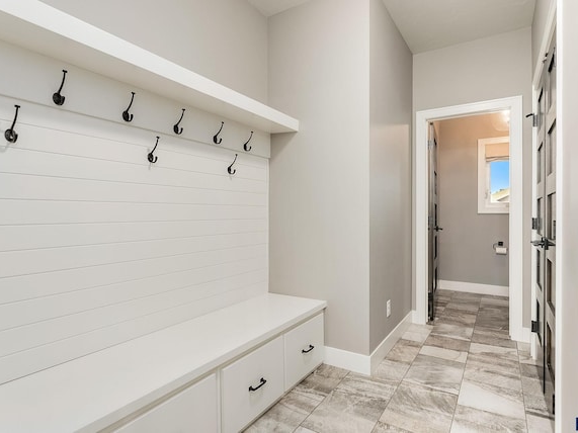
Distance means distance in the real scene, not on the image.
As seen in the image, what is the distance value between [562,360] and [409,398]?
34.6 inches

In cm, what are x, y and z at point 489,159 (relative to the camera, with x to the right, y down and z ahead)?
(276, -79, 447)

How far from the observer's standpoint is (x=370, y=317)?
7.57 feet

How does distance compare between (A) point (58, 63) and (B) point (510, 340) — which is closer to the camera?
(A) point (58, 63)

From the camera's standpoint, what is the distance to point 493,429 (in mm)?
1690

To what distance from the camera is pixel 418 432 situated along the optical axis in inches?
65.8

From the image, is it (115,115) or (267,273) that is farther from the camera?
(267,273)

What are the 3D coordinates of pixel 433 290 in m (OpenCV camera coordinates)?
(1.60, 0.82, 3.62)

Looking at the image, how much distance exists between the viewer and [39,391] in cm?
121

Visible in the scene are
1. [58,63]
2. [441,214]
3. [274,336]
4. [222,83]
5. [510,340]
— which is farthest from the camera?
[441,214]

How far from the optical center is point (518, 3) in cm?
251

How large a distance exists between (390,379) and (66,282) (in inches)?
78.1

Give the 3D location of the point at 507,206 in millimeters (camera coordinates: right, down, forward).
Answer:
(2901, -127, 4311)

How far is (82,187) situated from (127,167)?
0.24 m

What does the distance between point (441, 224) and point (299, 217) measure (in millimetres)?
3143

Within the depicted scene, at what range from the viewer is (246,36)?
251 cm

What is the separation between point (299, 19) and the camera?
2540 millimetres

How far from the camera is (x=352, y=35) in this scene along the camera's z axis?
90.2 inches

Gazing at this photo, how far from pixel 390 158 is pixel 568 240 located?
1.55 meters

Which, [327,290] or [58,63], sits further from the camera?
[327,290]

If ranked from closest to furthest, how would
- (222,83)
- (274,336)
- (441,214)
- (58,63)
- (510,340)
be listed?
1. (58,63)
2. (274,336)
3. (222,83)
4. (510,340)
5. (441,214)

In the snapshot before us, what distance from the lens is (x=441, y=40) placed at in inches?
121

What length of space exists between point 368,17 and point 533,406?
263 centimetres
